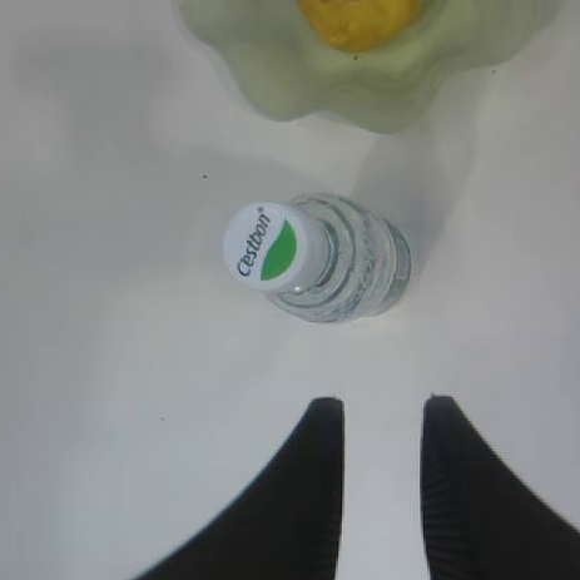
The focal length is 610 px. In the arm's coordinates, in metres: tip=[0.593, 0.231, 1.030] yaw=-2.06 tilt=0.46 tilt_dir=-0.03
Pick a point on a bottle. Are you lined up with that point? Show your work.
Bottle: at (326, 256)
Going straight down, the gripper lands at: (466, 350)
Error right in the image ≈ -0.040 m
Error up in the image ≈ 0.045 m
Image right, in the arm's axes = (cos(yaw), sin(yaw)) = (cos(-2.06), sin(-2.06)) = (-0.470, -0.883)
Image up, in the arm's axes = (-sin(yaw), cos(yaw)) = (0.883, -0.470)
Move = error right × image right + error up × image up = -0.040 × (-0.470, -0.883) + 0.045 × (0.883, -0.470) = (0.059, 0.014) m
Goal = tip + move = (0.593, 0.231) + (0.059, 0.014) = (0.652, 0.245) m
Distance to move = √(0.059² + 0.014²) = 0.061 m
Lined up (within 0.02 m)? 0.061 ≥ 0.02, so no
